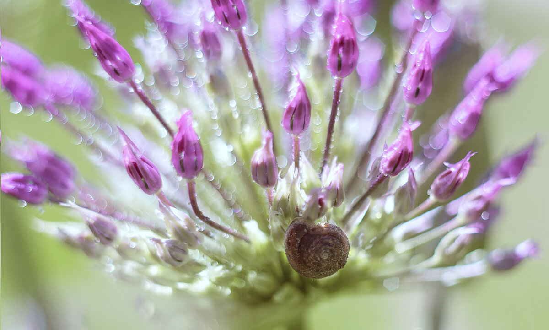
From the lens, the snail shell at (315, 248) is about 46 mm away.
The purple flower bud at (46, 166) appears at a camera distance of 58 mm.
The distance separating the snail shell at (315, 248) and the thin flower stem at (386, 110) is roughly 18 mm.
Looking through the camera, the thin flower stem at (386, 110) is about 57 mm away.
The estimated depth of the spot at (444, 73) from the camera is 76 mm.
